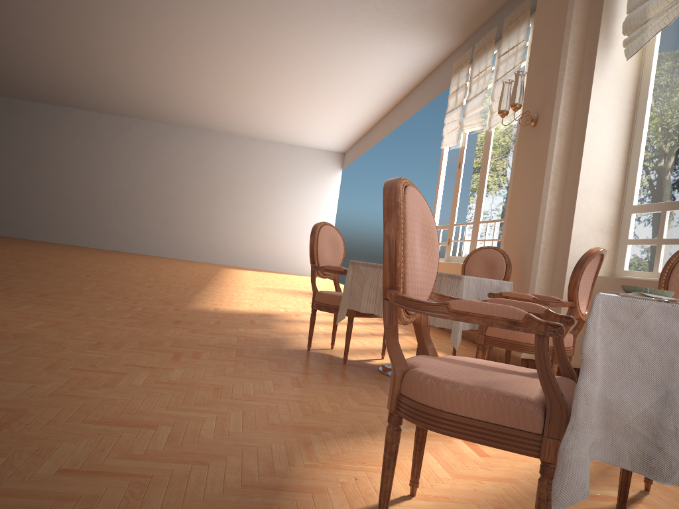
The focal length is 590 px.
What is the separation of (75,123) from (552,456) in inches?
732

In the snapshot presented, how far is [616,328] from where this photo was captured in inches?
42.2

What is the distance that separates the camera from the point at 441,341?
228 inches

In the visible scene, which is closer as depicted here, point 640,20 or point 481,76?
point 640,20

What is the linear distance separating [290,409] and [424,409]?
1.28 m

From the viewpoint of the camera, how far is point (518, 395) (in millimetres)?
1299

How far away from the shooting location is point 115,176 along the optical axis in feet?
57.5

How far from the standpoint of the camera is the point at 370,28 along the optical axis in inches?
331

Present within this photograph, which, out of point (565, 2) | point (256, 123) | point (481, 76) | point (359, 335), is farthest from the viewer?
point (256, 123)

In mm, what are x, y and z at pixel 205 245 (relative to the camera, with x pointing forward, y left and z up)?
(17983, 4107, 493)

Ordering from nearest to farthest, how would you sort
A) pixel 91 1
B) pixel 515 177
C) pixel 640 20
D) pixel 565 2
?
pixel 640 20 → pixel 565 2 → pixel 515 177 → pixel 91 1

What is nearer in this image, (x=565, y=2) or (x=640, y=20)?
(x=640, y=20)

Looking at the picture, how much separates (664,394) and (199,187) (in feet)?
58.2

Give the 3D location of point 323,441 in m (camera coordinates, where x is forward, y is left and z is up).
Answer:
(2.17, 0.06, -0.66)

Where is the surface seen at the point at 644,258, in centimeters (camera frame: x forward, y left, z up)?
(388, -202, 2)

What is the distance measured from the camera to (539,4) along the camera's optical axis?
15.7 ft

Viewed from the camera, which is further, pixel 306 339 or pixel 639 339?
pixel 306 339

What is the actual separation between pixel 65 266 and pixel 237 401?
7283mm

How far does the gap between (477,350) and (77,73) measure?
1279cm

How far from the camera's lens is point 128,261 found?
41.6 feet

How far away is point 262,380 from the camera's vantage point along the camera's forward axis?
120 inches

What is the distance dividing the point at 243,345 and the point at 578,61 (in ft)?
10.4

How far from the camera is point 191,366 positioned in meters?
3.13
